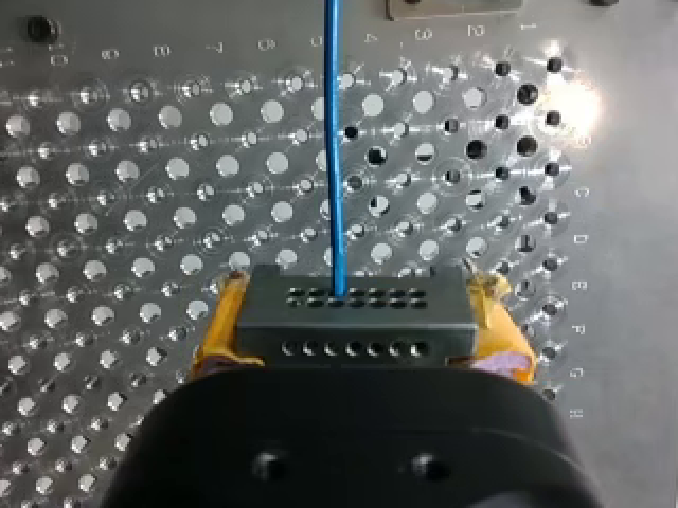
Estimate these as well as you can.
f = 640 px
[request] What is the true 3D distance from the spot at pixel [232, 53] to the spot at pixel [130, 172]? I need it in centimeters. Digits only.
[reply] 6.3
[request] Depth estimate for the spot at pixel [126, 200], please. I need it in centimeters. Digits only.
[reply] 26.6
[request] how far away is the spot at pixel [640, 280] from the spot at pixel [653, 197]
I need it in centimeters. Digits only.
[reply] 3.6
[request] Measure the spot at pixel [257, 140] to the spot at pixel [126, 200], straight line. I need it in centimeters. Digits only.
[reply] 6.0
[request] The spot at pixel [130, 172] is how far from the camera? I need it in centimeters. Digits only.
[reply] 26.3
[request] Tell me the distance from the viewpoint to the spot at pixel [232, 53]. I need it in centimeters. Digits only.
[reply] 25.1
